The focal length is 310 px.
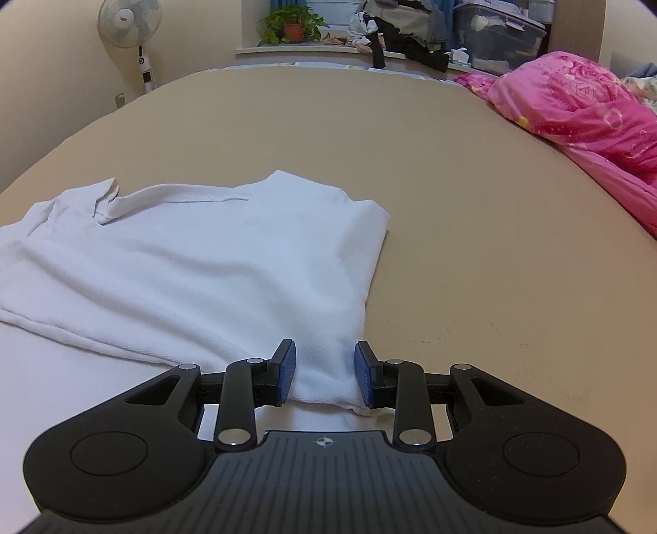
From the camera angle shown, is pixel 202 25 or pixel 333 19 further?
pixel 333 19

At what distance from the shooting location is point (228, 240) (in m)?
0.21

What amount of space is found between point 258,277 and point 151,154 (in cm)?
37.9

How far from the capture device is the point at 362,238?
0.22 metres

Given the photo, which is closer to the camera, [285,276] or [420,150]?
[285,276]

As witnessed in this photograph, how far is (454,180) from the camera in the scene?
37.3 cm

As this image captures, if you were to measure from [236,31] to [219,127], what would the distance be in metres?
1.56

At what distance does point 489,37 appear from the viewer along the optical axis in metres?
1.22

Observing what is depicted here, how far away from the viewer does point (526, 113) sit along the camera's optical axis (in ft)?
2.07

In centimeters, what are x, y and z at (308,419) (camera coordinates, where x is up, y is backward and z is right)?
(-7.1, -13.9, -0.8)

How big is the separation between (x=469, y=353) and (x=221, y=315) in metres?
0.16

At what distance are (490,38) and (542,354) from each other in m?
1.95

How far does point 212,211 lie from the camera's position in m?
0.28

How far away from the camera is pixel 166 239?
0.694 feet

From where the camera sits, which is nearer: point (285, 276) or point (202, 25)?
point (285, 276)

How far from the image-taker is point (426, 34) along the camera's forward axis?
1.45 metres

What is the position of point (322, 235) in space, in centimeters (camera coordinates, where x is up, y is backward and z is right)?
(2.6, -20.8, -0.2)

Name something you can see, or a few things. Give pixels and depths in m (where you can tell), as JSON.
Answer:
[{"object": "pink quilt", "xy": [582, 110]}, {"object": "clear lidded storage bin", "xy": [498, 39]}, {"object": "tan bed", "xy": [472, 185], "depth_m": 0.368}, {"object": "standing fan", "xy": [131, 29]}, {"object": "potted plant", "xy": [292, 26], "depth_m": 1.574}]
